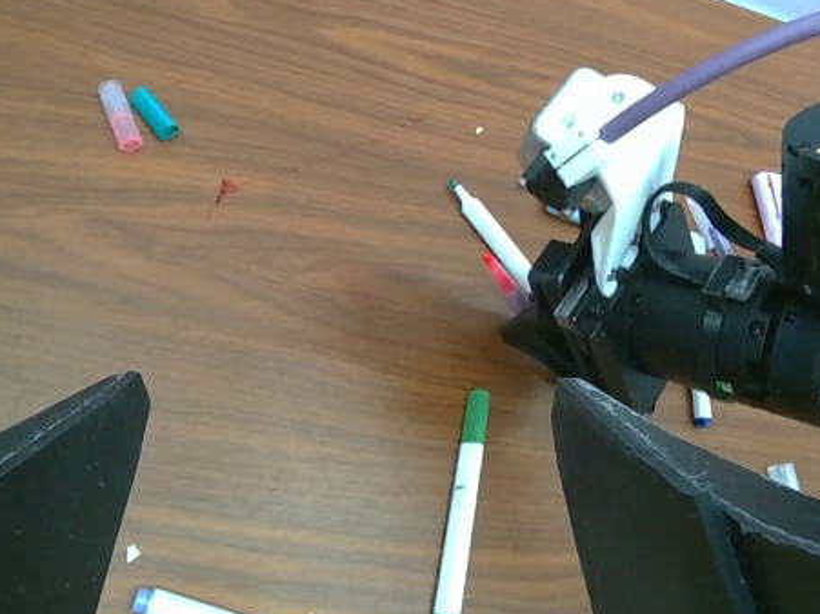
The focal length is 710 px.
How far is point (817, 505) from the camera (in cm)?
8.4
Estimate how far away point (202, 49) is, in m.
0.427
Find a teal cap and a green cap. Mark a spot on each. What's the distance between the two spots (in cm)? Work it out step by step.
Teal cap: pixel (153, 115), depth ≈ 39.1 cm
Green cap: pixel (477, 411), depth ≈ 38.7 cm
Gap in the image plane ≈ 24.1 cm
Depth gap = 39.1 − 38.7 = 0.4 cm
Distance = √(gap in the image plane² + depth gap²) = √(24.1² + 0.4²) = 24.1 cm
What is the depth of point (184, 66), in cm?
41.8
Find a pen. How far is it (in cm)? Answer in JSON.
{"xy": [470, 465], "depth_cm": 37.3}
